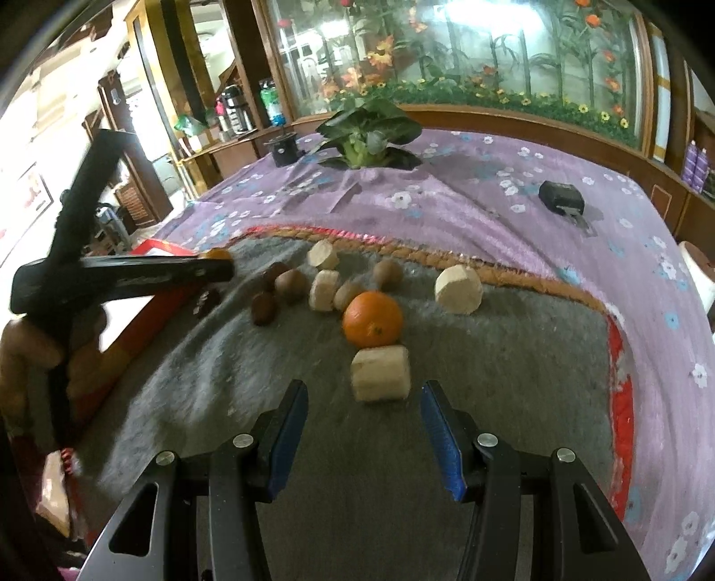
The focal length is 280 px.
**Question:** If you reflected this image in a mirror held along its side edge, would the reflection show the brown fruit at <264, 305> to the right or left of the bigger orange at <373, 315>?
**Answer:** right

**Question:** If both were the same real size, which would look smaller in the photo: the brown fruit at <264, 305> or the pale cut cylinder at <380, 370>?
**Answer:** the brown fruit

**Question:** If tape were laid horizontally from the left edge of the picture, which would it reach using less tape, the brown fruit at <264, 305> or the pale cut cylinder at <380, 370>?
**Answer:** the brown fruit

